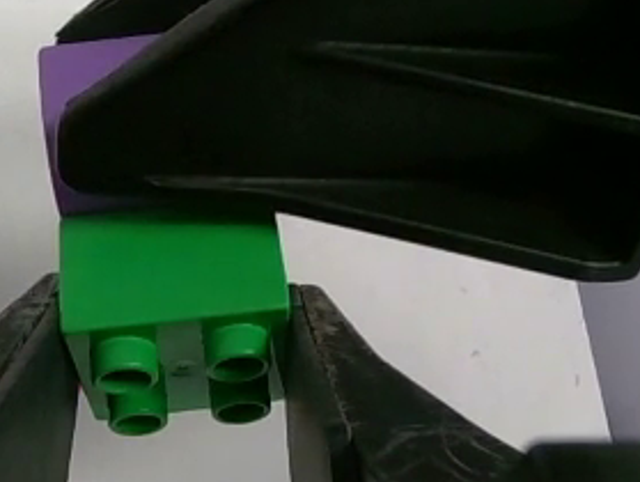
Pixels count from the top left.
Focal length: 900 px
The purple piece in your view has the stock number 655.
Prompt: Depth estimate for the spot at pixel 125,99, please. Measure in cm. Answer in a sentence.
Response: From the lens, the spot at pixel 125,99 is about 11.3 cm away.

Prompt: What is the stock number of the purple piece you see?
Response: 655

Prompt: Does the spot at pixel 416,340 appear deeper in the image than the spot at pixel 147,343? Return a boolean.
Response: True

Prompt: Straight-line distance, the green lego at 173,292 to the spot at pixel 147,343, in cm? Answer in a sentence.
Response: Measured in 3D, the distance from the green lego at 173,292 to the spot at pixel 147,343 is 0.9 cm.

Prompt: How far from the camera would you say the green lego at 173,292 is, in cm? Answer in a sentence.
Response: Relative to the camera, the green lego at 173,292 sits at a depth of 12.8 cm.

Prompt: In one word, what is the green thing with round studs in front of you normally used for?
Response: Building

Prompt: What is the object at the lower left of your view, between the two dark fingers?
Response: A toy brick

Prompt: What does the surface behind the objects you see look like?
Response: It is a plain, whitish surface.

